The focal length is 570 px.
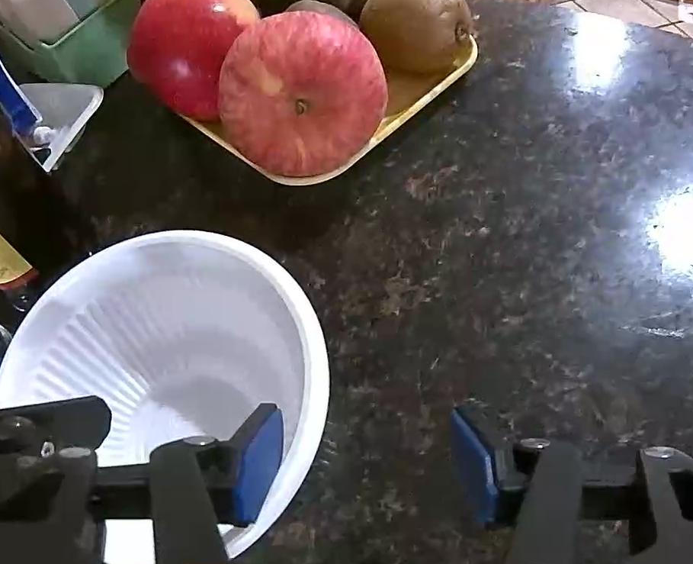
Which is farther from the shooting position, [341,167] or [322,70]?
[341,167]

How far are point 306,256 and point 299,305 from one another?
0.276 ft

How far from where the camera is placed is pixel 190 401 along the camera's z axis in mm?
229

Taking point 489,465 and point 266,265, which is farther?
point 266,265

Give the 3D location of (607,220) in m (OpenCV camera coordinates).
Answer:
(0.121, -0.029, 0.244)

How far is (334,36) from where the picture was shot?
23.0cm

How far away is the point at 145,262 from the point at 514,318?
149mm

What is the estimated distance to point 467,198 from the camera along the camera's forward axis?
0.869 ft

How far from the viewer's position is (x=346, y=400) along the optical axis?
225 mm

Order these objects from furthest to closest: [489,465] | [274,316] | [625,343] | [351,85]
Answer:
[351,85] → [625,343] → [274,316] → [489,465]

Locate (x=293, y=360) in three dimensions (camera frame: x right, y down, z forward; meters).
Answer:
(-0.017, 0.026, 0.187)

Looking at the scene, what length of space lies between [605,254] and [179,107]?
9.05 inches

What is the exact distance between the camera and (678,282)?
0.221 m

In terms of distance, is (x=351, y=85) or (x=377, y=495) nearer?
(x=377, y=495)

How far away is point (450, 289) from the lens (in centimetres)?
24.2

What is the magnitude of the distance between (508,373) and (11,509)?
186 mm

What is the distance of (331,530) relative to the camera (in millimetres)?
199

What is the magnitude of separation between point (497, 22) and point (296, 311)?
0.857 feet

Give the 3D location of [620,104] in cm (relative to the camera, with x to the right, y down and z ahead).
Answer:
(15.2, -9.9, 28.1)

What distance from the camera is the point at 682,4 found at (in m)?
1.849

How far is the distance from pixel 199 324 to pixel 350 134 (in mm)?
105

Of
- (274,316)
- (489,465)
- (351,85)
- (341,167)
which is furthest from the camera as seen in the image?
(341,167)

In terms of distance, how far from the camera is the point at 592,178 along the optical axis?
25.7 cm
